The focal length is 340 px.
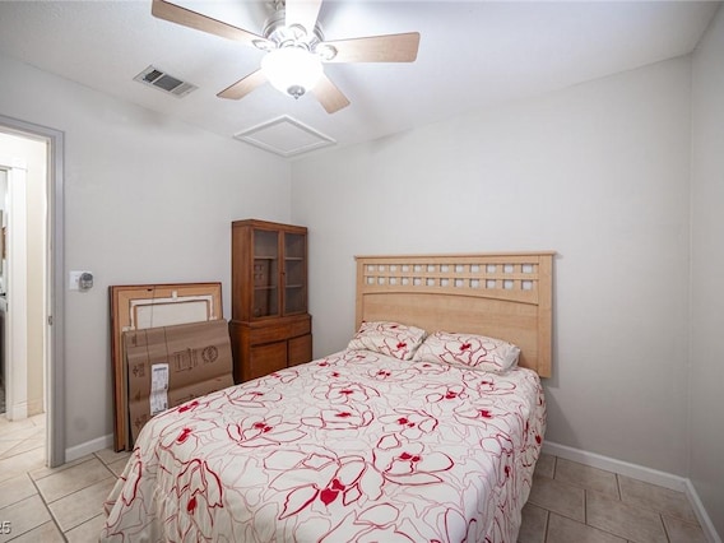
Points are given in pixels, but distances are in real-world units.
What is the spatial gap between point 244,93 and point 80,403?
2.37 metres

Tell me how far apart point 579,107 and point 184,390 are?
3.54m

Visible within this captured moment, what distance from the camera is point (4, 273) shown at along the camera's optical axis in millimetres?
3192

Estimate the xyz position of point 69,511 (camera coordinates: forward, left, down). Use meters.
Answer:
(1.75, 1.58, 1.29)

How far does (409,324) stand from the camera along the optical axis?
301cm

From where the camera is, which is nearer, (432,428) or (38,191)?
(432,428)

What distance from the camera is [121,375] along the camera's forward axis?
237 centimetres

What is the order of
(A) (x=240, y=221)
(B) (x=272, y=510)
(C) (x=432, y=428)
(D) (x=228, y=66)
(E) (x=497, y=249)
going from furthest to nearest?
1. (A) (x=240, y=221)
2. (E) (x=497, y=249)
3. (D) (x=228, y=66)
4. (C) (x=432, y=428)
5. (B) (x=272, y=510)

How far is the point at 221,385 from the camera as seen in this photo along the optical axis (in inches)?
112

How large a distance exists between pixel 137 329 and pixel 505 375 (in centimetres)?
264

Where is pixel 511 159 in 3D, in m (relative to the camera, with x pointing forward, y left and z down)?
(2.60, -1.12, -0.84)

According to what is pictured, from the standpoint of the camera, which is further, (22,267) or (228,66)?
(22,267)

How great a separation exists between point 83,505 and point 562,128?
3.78 meters

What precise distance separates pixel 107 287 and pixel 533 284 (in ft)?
10.1

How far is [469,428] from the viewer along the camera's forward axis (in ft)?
4.91

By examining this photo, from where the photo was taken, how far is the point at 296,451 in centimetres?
128

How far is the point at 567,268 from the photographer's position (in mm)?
2401

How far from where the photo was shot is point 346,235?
3464 millimetres

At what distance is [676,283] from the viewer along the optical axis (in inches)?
82.6

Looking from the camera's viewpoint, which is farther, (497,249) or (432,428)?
(497,249)

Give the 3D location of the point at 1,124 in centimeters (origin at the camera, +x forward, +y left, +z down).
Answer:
(193, 217, -88)

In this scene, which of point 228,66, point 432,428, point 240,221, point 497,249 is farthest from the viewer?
point 240,221

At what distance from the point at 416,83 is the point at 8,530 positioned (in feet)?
11.2
